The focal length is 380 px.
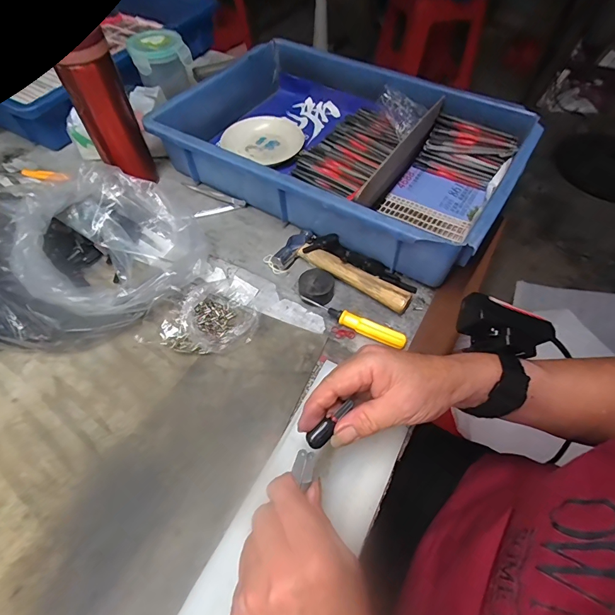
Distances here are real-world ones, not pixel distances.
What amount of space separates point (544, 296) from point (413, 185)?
56.7 centimetres

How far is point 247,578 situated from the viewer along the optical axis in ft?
0.677

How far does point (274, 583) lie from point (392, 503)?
22.2cm

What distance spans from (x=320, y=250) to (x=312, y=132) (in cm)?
26.6

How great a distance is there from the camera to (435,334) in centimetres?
38.7

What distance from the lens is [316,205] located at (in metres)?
0.416

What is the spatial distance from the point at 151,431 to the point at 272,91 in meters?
0.609

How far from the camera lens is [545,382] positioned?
0.290 meters

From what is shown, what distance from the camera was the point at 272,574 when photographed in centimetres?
19.7

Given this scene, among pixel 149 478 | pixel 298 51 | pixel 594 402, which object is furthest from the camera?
pixel 298 51

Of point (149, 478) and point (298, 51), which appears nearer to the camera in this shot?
point (149, 478)

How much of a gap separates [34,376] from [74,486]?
121 millimetres

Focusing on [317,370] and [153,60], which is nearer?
[317,370]

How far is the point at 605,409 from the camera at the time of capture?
11.19 inches

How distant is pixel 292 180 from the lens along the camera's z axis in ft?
1.349

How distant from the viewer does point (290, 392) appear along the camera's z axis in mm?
357

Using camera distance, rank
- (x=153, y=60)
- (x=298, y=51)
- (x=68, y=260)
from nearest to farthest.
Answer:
1. (x=68, y=260)
2. (x=153, y=60)
3. (x=298, y=51)

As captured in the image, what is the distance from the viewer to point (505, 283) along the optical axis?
4.520 feet

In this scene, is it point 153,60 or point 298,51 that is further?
point 298,51

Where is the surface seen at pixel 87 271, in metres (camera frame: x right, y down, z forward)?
(-0.253, -0.042, 0.436)

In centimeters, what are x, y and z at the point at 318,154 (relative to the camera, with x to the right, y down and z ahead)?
(1.5, -21.2, 52.3)

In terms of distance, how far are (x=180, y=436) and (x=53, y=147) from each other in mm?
511

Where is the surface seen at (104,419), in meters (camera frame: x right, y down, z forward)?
(-0.185, 0.102, 0.345)
